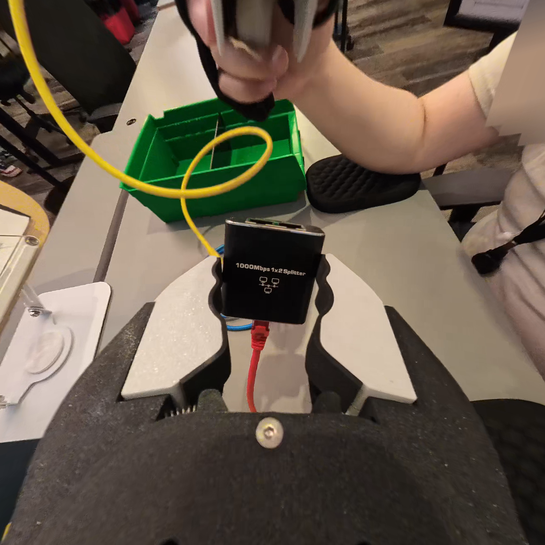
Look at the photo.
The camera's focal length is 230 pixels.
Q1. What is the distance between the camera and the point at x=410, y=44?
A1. 190.2 centimeters

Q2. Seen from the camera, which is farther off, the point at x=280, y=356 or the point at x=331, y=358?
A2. the point at x=280, y=356

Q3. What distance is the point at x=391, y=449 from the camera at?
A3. 4.7 centimeters

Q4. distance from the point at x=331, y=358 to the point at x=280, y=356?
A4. 24.3 centimeters

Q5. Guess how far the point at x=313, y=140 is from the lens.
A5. 48.8 centimeters

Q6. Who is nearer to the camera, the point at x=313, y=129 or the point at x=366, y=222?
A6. the point at x=366, y=222

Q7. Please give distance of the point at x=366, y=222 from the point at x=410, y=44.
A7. 257.6 centimeters

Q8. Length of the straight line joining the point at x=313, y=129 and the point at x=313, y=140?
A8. 3.7 centimeters

